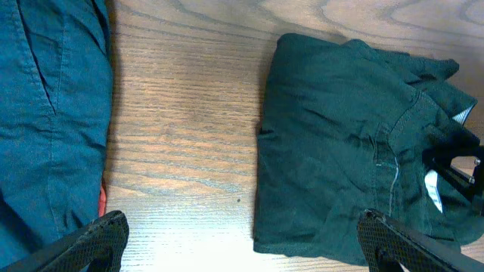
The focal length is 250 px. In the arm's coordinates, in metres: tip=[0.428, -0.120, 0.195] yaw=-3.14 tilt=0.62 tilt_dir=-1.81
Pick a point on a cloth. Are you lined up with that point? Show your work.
Cloth: pixel (364, 103)
Spot straight below the gripper: (213, 188)
Gap right in the image ≈ 0.201 m
Gap up in the image ≈ 0.116 m
Image right, in the arm's axes = (cos(yaw), sin(yaw)) = (cos(-3.14), sin(-3.14)) = (-1.000, -0.002)
Image up, in the arm's axes = (-sin(yaw), cos(yaw)) = (0.002, -1.000)
Move = gap right * image right + gap up * image up = 0.201 * (-1.000, -0.002) + 0.116 * (0.002, -1.000) = (-0.201, -0.116) m
Target = tip + move = (0.428, -0.120) + (-0.201, -0.116) = (0.227, -0.236) m
Length of the move = sqrt((-0.201)^2 + (-0.116)^2) = 0.232 m
Lined up (within 0.02 m)? 0.232 >= 0.02, so no
